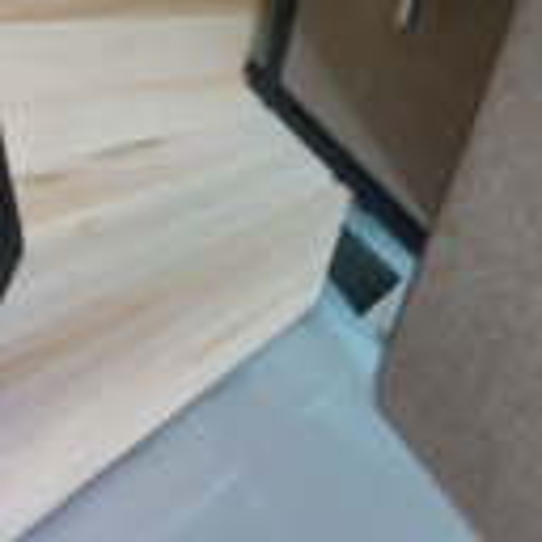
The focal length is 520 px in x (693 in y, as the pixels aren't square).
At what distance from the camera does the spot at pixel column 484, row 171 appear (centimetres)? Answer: Somewhere near 21.3 centimetres.
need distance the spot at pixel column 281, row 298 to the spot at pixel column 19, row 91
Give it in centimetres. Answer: Estimated: 46.2 centimetres.
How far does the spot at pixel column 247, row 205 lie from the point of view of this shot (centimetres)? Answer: Its depth is about 55.7 centimetres.
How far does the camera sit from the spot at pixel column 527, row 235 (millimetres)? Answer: It's roughly 206 millimetres from the lens.
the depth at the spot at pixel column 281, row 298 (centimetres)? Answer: It's 73.0 centimetres away.
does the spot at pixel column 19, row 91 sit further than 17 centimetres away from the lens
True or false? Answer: True.
